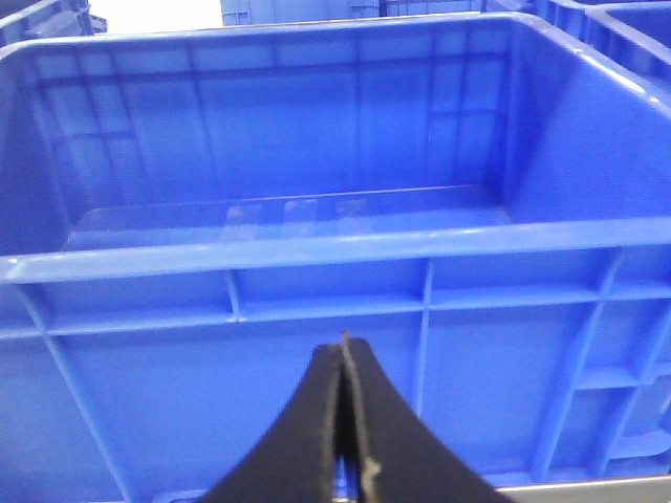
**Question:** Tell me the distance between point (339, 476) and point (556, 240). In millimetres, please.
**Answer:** Best guess: 107 millimeters.

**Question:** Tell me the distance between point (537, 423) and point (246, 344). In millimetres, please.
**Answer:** Best guess: 132 millimeters.

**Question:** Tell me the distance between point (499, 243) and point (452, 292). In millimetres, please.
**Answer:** Best guess: 26 millimeters.

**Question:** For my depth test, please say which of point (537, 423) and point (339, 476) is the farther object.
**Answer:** That's point (537, 423).

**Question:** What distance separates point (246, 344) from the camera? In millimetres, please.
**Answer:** Maybe 191 millimeters.

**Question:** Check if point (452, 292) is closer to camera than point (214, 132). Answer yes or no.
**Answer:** Yes.

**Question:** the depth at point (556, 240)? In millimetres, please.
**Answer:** 163 millimeters, roughly.

